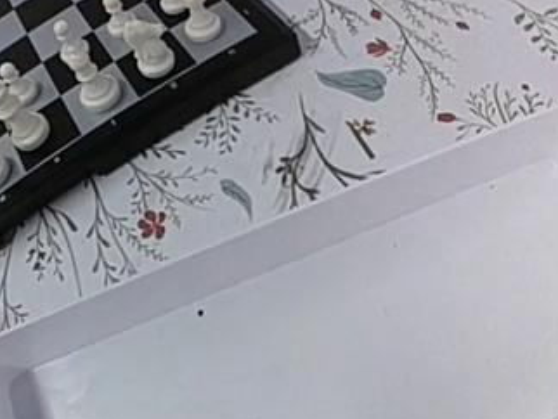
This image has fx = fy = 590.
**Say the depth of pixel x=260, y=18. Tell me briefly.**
By my estimate, pixel x=260, y=18 is 281 millimetres from the camera.

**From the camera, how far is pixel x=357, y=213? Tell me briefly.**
Pixel x=357, y=213 is at a depth of 228 millimetres.

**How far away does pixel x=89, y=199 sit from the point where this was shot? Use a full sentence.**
From the viewpoint of this photo, pixel x=89, y=199 is 264 millimetres away.

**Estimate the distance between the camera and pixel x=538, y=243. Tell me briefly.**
By my estimate, pixel x=538, y=243 is 221 millimetres from the camera.

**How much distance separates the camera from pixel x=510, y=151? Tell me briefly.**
From the lens, pixel x=510, y=151 is about 226 millimetres away.

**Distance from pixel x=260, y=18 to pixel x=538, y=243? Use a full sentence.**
In the real scene, pixel x=538, y=243 and pixel x=260, y=18 are separated by 165 millimetres, point to point.

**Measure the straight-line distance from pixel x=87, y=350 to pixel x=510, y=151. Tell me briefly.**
The distance of pixel x=87, y=350 from pixel x=510, y=151 is about 190 millimetres.

